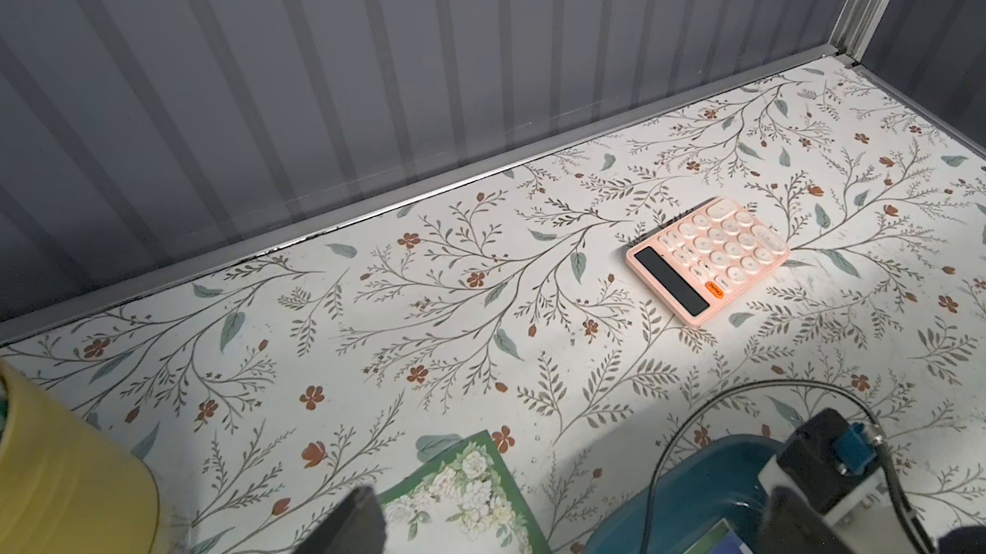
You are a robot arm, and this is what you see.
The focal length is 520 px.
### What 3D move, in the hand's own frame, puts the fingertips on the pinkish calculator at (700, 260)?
Right by 11.5 cm; down by 14.5 cm; forward by 32.4 cm.

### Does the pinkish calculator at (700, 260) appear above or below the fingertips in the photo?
Above.

